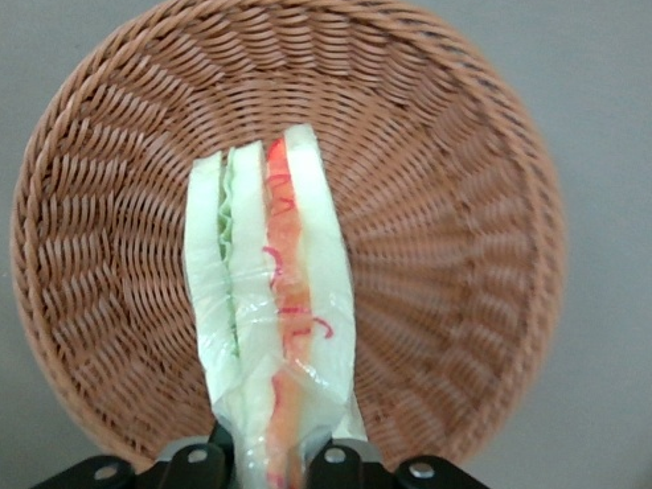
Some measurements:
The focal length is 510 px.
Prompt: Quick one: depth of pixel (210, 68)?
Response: I'd say 0.284 m.

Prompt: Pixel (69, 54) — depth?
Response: It's 0.307 m away.

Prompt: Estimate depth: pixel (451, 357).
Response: Maybe 0.309 m.

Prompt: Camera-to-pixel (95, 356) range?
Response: Close to 0.299 m.

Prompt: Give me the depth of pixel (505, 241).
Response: It's about 0.281 m away.

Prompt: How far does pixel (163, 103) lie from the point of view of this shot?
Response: Looks like 0.292 m.

